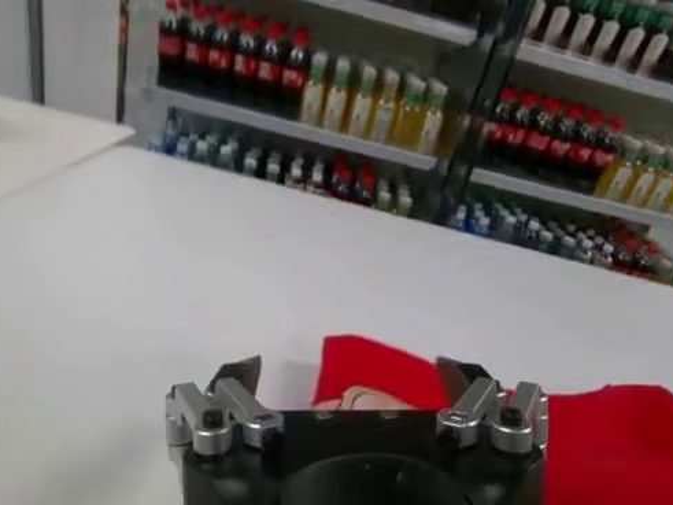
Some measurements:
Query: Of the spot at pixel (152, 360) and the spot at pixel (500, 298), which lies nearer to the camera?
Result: the spot at pixel (152, 360)
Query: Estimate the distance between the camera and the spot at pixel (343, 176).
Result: approx. 1.42 metres
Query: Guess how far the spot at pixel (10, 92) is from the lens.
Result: approx. 1.85 metres
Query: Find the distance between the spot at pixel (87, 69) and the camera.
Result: approx. 1.84 metres
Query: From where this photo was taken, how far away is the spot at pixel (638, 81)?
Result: approx. 1.30 metres
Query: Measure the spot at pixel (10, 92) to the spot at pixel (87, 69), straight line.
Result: approx. 0.35 metres
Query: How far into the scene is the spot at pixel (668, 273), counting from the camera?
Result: approx. 1.53 metres
